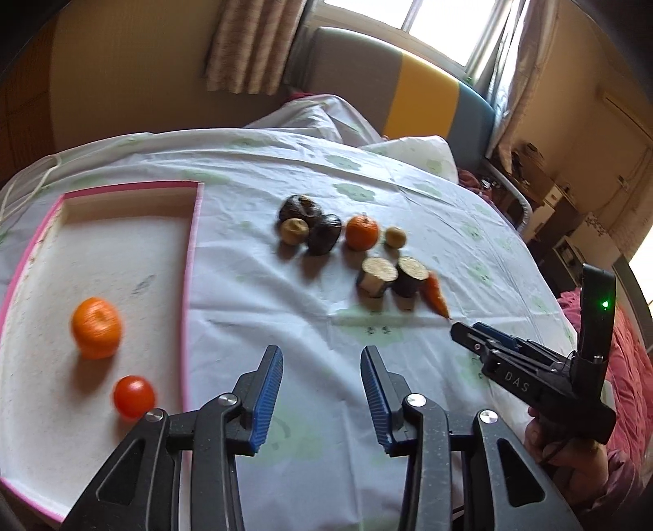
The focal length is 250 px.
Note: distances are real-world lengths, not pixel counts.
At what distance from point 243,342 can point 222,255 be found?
0.284 feet

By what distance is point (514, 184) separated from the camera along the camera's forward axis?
1092 millimetres

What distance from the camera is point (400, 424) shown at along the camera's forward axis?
69 mm

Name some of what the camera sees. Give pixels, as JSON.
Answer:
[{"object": "pink tray", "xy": [186, 261]}]

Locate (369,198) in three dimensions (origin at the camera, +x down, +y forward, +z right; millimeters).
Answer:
(-127, 348, 72)

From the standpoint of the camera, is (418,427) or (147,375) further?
(147,375)

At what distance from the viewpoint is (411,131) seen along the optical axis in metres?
0.974

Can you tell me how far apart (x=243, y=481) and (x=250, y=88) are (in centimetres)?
111.4

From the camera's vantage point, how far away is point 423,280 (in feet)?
0.760

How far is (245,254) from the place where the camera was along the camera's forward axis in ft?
0.727

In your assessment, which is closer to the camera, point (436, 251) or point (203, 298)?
point (203, 298)

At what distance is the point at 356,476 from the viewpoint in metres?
0.129

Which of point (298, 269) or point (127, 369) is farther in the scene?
point (298, 269)

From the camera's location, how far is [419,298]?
0.250 meters

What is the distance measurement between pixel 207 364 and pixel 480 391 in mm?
243

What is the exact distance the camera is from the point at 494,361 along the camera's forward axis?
13.3 centimetres

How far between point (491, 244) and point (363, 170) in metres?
0.285

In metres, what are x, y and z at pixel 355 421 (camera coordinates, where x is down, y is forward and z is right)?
(0.094, 0.155, 0.024)
